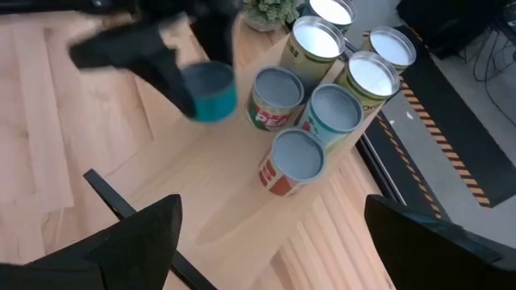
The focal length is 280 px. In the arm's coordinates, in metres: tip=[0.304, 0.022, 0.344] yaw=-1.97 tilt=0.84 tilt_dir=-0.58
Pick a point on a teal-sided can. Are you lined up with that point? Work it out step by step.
Teal-sided can: pixel (211, 91)
Going straight down, the gripper lands at: (221, 261)
Offset right in the picture: about -0.028 m
Offset up in the picture: about 0.142 m
Picture right, in the arm's axes = (cos(yaw), sin(yaw)) = (cos(-1.97), sin(-1.97)) = (-0.389, -0.921)
Picture up, in the arm's axes = (-sin(yaw), cos(yaw)) = (0.921, -0.389)
Move = offset right * picture right + offset up * picture up = -0.028 * (-0.389, -0.921) + 0.142 * (0.921, -0.389) = (0.142, -0.029) m
Goal = tip + move = (0.304, 0.022) + (0.142, -0.029) = (0.446, -0.007) m
Length of the move = sqrt(0.142^2 + (-0.029)^2) = 0.145 m
Lined up (within 0.02 m)? 0.145 >= 0.02, so no
